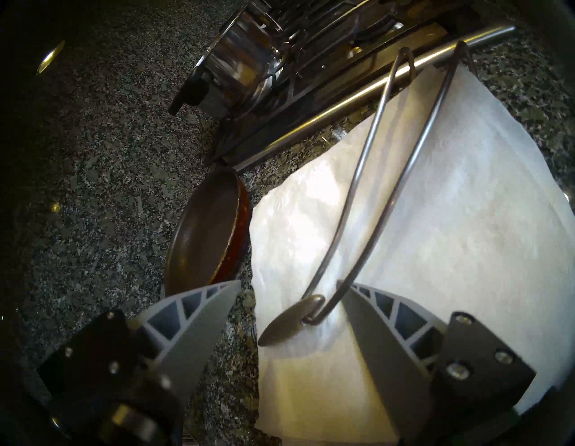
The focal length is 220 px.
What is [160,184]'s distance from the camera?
16.49 inches

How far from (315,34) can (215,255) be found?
1.250 ft

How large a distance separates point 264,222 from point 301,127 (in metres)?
0.162

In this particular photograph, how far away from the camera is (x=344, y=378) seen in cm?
9.4

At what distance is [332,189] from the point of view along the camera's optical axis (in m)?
0.138

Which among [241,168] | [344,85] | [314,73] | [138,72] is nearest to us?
[344,85]

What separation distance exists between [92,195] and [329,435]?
1.480 feet

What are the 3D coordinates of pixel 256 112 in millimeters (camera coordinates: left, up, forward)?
(49, 181, 341)

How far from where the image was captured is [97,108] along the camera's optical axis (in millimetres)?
342

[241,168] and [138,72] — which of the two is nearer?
[241,168]

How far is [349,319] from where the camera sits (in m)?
0.102

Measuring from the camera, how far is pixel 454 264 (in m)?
0.080

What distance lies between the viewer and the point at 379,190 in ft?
0.376

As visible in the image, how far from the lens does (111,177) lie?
0.354 metres

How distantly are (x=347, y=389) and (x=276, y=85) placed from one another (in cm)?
36.6

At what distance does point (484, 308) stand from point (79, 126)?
0.552m

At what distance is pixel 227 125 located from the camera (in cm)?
42.2

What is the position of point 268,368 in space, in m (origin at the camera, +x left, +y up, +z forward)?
(0.011, -0.088, 0.126)

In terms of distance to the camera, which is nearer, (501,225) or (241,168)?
(501,225)

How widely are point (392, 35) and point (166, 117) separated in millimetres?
463

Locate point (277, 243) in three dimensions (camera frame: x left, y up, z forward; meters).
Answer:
(0.006, -0.014, 0.155)

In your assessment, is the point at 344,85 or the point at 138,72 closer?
the point at 344,85

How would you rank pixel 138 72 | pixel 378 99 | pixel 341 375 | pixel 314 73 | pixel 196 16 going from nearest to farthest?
pixel 341 375
pixel 378 99
pixel 314 73
pixel 138 72
pixel 196 16
